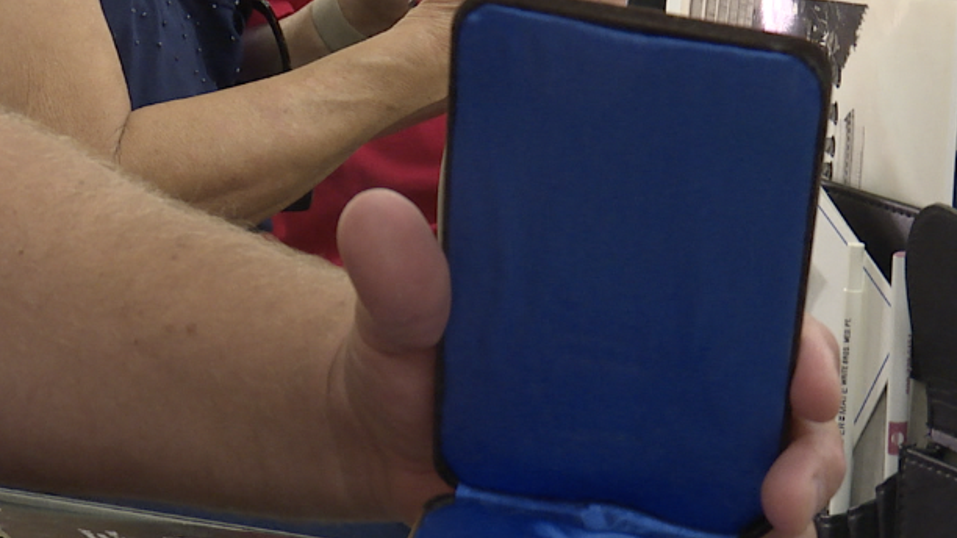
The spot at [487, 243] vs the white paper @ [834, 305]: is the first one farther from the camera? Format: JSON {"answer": false}
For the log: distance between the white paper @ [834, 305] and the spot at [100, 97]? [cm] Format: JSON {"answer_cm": 40.8}
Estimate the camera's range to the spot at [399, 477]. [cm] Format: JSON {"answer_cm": 60.8}
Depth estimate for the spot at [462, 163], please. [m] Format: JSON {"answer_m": 0.510}
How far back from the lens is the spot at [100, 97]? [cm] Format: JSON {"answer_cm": 88.4}
